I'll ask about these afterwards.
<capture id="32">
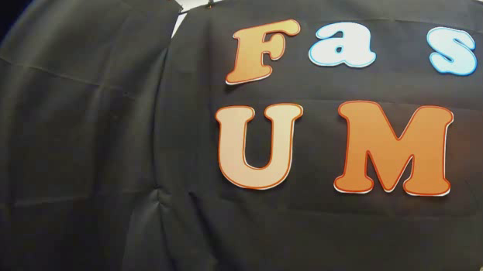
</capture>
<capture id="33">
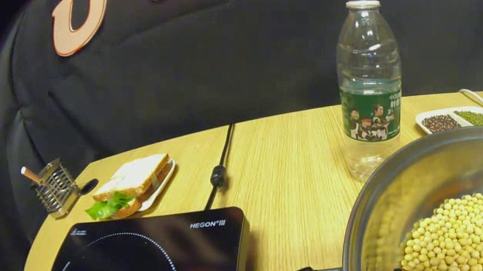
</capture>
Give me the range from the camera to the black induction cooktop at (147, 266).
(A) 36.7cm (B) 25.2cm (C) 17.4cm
(C) 17.4cm
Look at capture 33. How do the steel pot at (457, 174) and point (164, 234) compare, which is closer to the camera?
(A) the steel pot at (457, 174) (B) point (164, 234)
(A) the steel pot at (457, 174)
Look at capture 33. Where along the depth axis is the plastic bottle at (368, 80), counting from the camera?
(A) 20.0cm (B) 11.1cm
(A) 20.0cm
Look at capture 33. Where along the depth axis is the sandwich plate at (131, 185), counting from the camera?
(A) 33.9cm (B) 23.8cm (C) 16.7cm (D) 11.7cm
(A) 33.9cm
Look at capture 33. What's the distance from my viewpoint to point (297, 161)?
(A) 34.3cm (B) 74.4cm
(A) 34.3cm
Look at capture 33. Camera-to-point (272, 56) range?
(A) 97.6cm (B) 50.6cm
(B) 50.6cm
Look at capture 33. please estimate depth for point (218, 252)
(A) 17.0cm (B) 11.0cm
(A) 17.0cm
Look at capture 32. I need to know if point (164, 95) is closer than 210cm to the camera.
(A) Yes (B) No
(A) Yes
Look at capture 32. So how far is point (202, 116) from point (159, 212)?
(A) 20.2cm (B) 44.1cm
(B) 44.1cm
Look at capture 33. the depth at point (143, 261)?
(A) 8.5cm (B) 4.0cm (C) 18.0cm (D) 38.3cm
(C) 18.0cm
